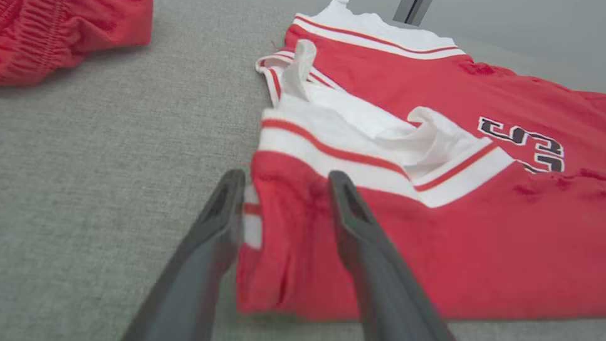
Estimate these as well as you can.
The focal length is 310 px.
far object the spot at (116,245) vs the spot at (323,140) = spot at (323,140)
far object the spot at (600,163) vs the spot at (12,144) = spot at (600,163)
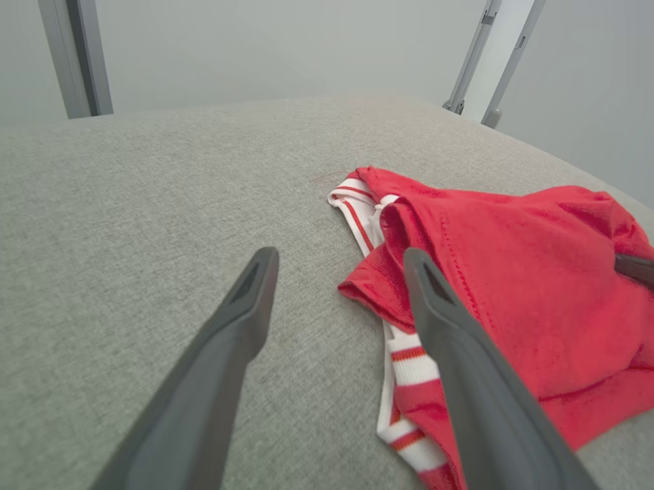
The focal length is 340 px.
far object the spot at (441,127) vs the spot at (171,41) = spot at (171,41)
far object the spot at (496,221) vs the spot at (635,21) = spot at (635,21)
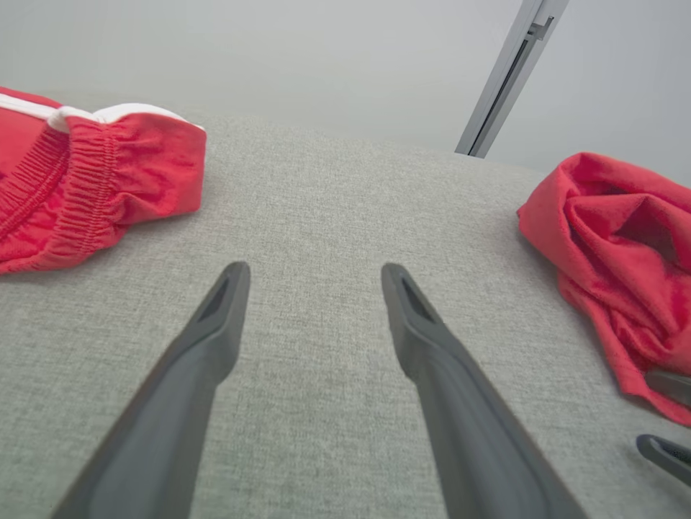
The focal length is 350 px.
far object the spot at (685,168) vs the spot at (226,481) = spot at (685,168)
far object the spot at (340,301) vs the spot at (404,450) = spot at (340,301)
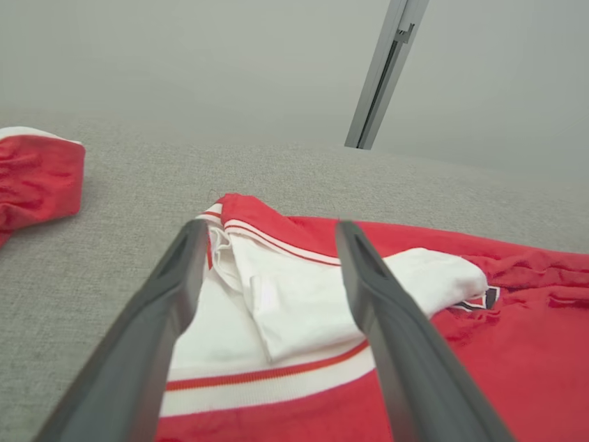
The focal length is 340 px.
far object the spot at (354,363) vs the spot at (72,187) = spot at (72,187)
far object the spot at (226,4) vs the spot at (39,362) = spot at (226,4)
